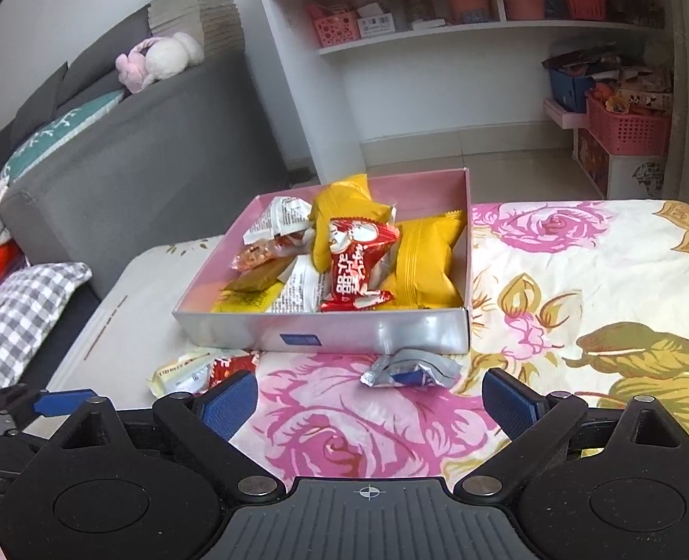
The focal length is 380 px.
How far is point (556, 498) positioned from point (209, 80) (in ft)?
3.353

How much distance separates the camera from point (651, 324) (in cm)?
21.9

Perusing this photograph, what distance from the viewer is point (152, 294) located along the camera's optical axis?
439 mm

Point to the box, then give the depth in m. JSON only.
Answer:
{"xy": [370, 332], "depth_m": 0.264}

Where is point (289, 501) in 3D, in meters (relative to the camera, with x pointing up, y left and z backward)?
(-0.035, 0.009, -0.053)

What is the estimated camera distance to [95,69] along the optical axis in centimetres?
85.4

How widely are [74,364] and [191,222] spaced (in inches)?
18.59

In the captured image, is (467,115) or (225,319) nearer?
(225,319)

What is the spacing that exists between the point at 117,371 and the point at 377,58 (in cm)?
106.3

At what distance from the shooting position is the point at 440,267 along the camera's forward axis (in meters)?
0.271

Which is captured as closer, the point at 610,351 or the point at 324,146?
the point at 610,351

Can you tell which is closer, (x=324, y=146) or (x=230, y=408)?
(x=230, y=408)

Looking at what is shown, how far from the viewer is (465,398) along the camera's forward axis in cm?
23.3

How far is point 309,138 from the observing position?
32.30 inches

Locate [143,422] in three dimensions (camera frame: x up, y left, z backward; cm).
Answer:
(-3.4, 4.9, -7.9)

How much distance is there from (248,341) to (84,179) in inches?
18.84

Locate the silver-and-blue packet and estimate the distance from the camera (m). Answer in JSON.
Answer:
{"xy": [411, 371], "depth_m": 0.237}

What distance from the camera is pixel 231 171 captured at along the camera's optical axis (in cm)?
94.3

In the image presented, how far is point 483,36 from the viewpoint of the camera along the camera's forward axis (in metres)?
0.897
